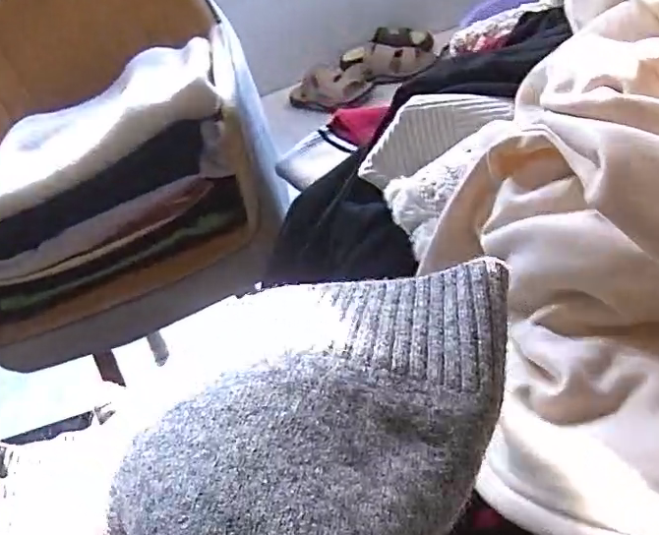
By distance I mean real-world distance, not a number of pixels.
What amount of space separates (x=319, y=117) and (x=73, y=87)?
102.5cm

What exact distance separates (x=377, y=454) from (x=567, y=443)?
0.227 meters

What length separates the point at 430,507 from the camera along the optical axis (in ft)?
0.333

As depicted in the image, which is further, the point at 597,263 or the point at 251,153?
the point at 251,153

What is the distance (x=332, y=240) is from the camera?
2.247 ft

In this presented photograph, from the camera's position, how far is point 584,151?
30.7 cm

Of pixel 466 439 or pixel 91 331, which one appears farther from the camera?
pixel 91 331

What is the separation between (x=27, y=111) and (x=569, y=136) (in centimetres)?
103.2

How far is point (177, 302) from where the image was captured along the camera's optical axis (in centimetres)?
93.6

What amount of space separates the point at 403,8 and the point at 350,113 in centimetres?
148.2

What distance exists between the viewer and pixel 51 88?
1.125 m

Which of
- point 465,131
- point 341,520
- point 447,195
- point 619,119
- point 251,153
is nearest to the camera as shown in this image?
point 341,520

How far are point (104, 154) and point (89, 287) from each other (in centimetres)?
18.5

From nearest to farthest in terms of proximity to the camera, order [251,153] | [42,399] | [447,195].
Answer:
[447,195], [251,153], [42,399]

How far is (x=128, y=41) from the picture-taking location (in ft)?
3.593

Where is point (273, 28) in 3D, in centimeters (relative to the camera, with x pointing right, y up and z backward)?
(-15.1, 74.8, -219.8)

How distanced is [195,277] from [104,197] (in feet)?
0.529

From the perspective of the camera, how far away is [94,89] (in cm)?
111.4

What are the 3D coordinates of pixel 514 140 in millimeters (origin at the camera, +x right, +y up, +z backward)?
(107, 75, -411)

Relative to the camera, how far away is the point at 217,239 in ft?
3.061

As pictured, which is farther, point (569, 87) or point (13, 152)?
point (13, 152)

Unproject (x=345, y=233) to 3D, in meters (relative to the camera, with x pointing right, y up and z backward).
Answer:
(0.015, 0.031, -0.665)

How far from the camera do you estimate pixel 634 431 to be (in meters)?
0.293
